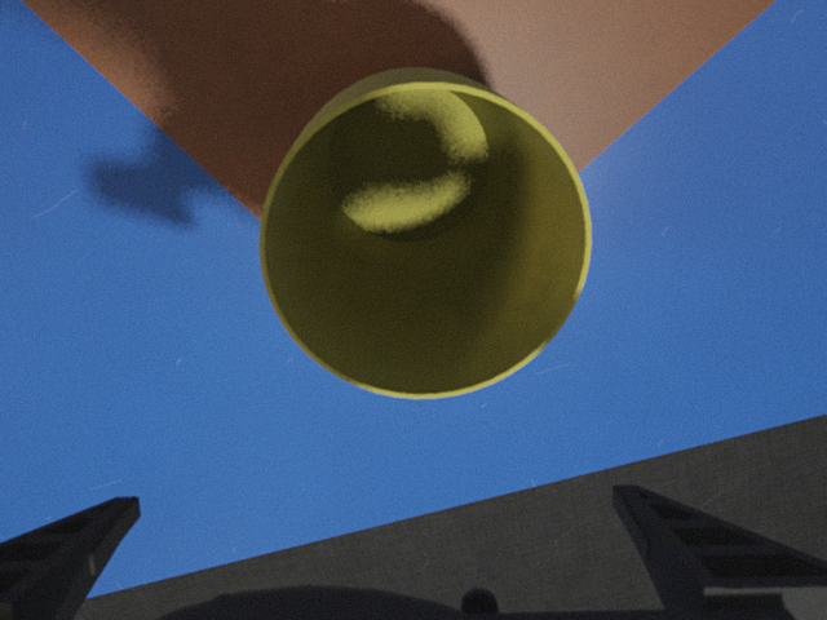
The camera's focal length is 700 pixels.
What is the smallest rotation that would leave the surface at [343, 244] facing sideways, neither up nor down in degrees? ~9°
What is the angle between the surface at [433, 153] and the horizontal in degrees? ~0°
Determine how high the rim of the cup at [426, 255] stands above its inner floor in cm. ~10 cm
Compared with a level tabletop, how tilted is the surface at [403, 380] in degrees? ~90°
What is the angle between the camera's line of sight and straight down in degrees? ~24°
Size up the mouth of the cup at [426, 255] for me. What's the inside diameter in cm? ~7 cm
